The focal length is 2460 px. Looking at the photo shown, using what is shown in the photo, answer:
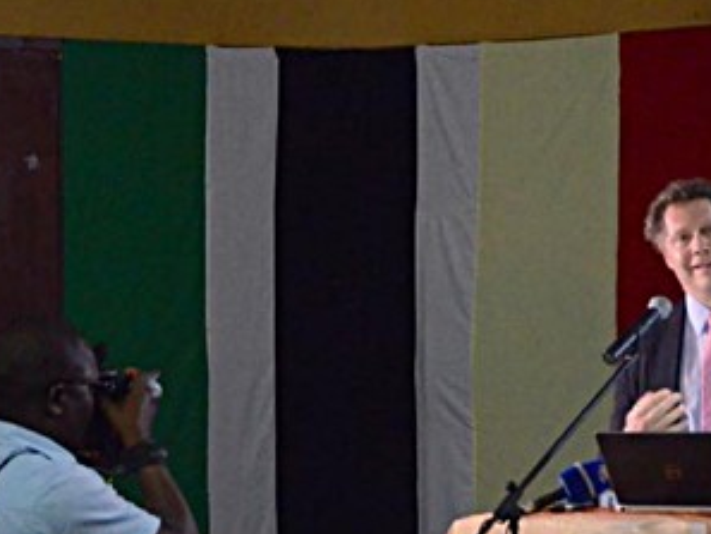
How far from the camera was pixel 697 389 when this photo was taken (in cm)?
583

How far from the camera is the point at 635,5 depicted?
8.15m

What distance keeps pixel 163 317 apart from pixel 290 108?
862 mm

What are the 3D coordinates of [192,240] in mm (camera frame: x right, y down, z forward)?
(-572, -92, 8640)

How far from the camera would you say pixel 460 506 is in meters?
8.36

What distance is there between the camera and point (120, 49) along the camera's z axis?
856 centimetres

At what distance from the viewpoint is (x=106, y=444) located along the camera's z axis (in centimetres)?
425

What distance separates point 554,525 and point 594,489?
1.28 feet

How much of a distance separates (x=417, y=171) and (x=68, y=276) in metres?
1.25

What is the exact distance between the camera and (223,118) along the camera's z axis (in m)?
8.68

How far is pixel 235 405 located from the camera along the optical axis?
28.3 feet

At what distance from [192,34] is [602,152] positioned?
159 cm

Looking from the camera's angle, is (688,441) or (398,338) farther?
(398,338)

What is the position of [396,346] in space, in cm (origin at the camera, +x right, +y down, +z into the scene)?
(14, 27, 851)

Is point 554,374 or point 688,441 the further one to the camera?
point 554,374

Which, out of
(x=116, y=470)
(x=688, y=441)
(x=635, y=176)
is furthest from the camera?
(x=635, y=176)

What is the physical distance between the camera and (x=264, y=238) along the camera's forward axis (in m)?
8.69

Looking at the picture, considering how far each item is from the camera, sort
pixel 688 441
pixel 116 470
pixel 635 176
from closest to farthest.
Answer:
pixel 116 470 < pixel 688 441 < pixel 635 176

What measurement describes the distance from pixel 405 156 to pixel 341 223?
1.11 feet

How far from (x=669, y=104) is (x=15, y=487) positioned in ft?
14.2

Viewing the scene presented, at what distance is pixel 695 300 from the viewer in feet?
19.2

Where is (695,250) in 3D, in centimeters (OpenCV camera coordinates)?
(80, -4, 580)
